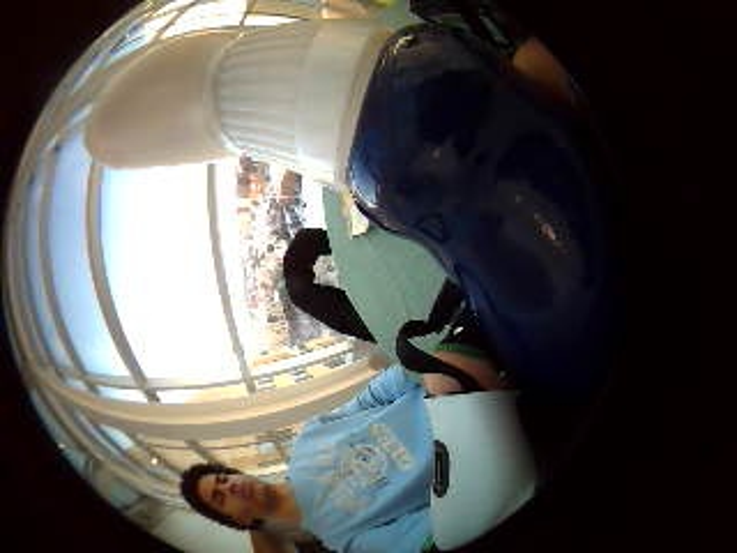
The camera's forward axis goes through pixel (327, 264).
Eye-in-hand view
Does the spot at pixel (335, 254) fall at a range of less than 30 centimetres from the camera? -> nope
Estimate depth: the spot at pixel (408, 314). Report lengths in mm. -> Its depth is about 325 millimetres.
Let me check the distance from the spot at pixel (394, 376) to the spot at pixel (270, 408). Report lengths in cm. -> About 130.5 centimetres.
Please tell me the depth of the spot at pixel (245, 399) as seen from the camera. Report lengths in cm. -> I'd estimate 118.1 centimetres.
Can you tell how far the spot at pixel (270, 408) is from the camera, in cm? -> The spot at pixel (270, 408) sits about 115.0 centimetres away.
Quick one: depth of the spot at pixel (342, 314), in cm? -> Somewhere near 79.0 centimetres.
